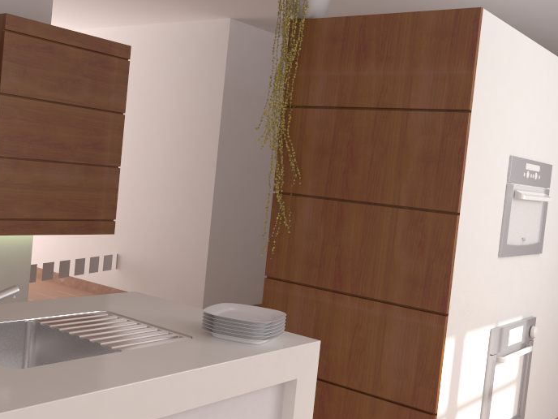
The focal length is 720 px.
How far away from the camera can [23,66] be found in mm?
3886

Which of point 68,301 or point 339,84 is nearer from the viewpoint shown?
point 68,301

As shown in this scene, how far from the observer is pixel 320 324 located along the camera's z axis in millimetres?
3207

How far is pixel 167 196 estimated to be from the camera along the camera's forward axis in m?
6.16

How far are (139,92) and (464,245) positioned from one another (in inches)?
164

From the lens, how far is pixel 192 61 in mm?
6020

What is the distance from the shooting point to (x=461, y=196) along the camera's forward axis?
9.39ft

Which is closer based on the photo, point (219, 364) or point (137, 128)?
point (219, 364)

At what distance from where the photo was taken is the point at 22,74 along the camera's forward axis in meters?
3.89

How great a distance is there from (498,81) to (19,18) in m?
2.50

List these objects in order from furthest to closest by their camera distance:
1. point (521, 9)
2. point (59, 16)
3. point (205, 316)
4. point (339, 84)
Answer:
point (59, 16) → point (521, 9) → point (339, 84) → point (205, 316)

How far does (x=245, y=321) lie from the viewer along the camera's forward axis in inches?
80.1

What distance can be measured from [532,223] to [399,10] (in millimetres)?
2089

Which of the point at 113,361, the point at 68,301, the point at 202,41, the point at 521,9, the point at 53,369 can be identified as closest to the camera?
the point at 53,369

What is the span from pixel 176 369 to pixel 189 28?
4.77m

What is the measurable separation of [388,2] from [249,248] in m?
2.48

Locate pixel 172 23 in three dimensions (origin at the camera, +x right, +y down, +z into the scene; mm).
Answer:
(-922, -1602, 6167)

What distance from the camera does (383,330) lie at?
3.03 meters

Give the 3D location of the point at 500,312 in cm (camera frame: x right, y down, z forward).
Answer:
(102, 47, 339)

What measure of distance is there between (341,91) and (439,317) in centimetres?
105

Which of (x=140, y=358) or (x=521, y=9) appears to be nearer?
(x=140, y=358)

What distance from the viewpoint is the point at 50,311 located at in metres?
2.17

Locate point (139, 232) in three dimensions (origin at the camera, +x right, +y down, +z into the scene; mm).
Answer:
(-1240, 206, 6354)
